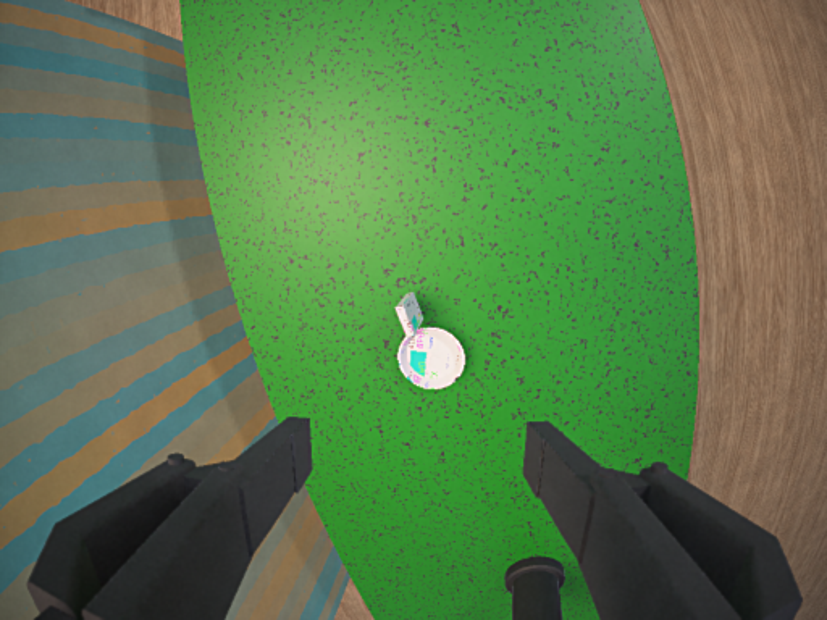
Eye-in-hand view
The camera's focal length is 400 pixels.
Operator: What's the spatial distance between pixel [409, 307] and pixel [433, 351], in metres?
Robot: roughly 0.067 meters
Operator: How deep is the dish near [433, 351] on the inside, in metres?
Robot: roughly 0.011 meters
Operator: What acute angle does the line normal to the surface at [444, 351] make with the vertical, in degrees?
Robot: roughly 0 degrees
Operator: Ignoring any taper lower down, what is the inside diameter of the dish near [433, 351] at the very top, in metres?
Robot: roughly 0.065 meters
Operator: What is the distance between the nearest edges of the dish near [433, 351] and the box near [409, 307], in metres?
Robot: roughly 0.006 meters
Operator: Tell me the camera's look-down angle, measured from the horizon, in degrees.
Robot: roughly 71 degrees
